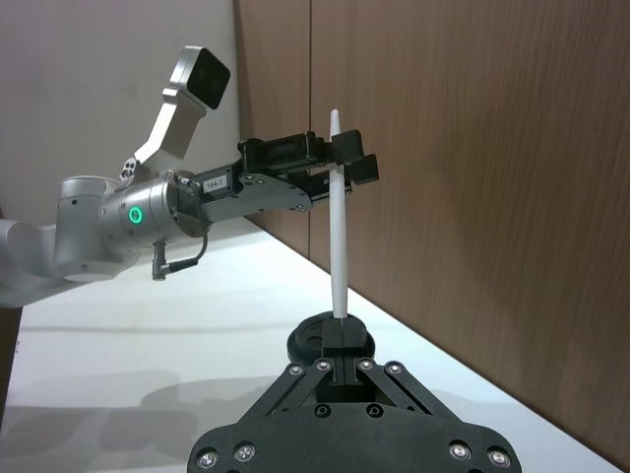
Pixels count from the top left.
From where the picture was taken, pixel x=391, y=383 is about 0.137 m away.
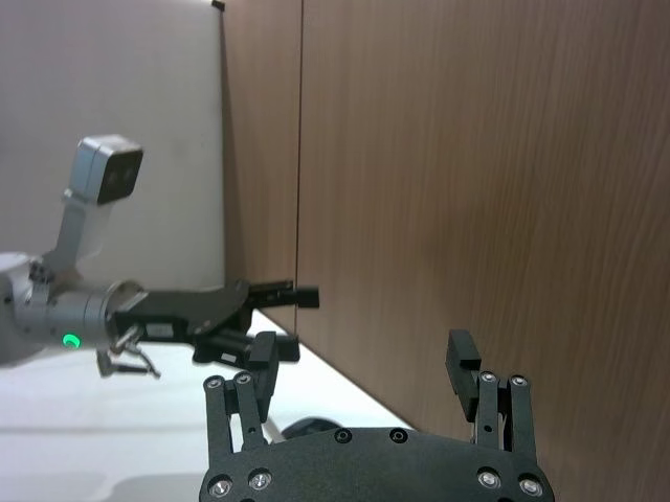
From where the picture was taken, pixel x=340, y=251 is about 0.655 m away.
